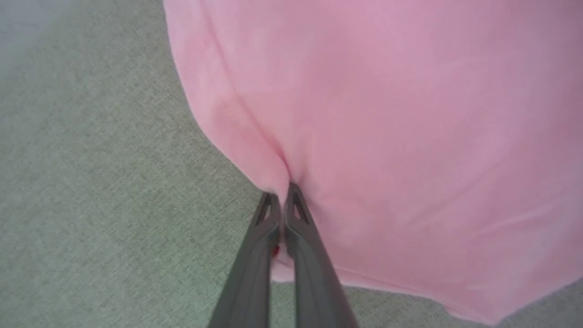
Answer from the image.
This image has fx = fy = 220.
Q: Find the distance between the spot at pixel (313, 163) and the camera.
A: 0.101 metres
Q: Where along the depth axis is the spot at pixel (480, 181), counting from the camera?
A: 0.098 metres
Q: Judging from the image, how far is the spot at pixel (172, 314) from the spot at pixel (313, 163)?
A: 0.101 metres
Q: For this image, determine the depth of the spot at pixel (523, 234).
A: 0.097 metres
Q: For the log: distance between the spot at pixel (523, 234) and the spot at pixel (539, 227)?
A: 0.008 metres
